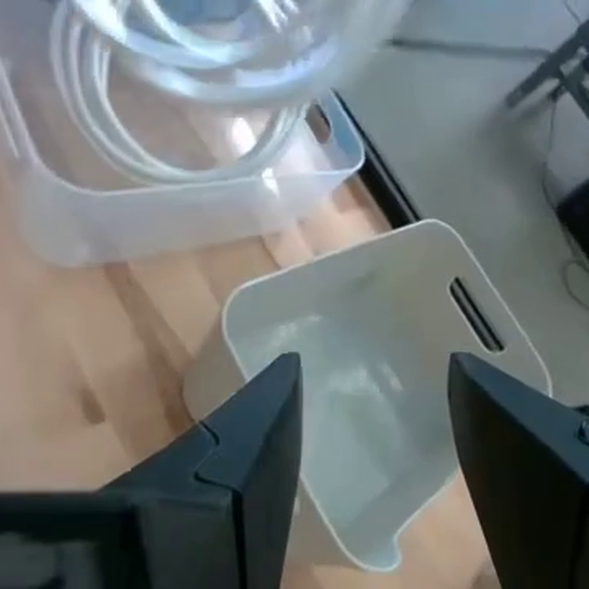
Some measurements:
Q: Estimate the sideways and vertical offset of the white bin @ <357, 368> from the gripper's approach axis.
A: Right 2 millimeters; down 118 millimeters.
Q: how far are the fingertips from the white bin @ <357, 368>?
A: 251 millimeters.
